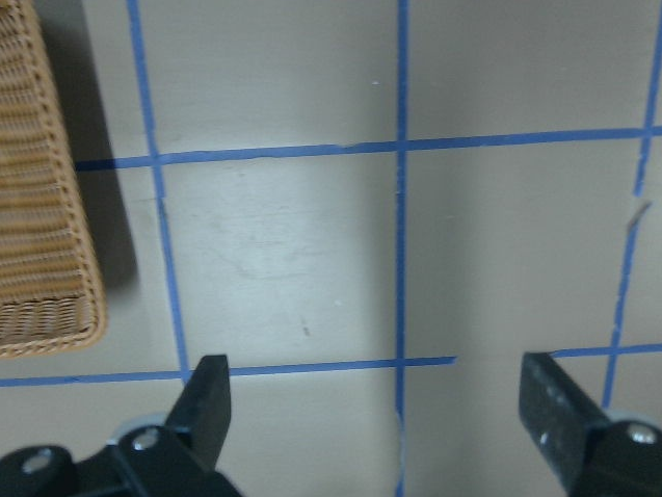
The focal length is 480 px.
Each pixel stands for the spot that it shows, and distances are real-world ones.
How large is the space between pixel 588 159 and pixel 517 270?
0.131 m

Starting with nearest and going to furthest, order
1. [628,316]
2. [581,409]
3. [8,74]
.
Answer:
[581,409], [8,74], [628,316]

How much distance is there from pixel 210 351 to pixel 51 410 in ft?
0.632

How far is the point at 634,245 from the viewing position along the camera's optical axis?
0.496 meters

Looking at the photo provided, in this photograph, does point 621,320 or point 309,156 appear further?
point 621,320

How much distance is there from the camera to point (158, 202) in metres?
0.485

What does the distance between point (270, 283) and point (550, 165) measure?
0.308m

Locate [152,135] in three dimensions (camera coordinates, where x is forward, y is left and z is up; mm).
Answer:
(470, 174, 110)

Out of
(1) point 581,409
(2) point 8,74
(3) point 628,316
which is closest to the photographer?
(1) point 581,409

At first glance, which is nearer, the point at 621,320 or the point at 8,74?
the point at 8,74

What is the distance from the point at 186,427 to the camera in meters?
0.105

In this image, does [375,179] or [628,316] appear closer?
[375,179]

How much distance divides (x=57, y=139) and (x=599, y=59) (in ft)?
1.634

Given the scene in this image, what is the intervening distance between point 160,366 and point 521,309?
395 mm

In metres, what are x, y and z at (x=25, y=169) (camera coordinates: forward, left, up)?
(0.456, 0.289, 0.074)

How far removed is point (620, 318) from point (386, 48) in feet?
1.232

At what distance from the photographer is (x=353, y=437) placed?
548mm

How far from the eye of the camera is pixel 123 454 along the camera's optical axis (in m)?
0.093

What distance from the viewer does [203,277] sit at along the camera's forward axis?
19.84 inches

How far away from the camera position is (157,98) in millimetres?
462

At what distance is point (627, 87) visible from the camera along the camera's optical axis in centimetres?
46.1

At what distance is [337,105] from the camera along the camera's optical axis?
0.464 metres

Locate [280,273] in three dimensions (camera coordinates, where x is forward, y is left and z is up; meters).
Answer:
(0.503, 0.053, -0.027)
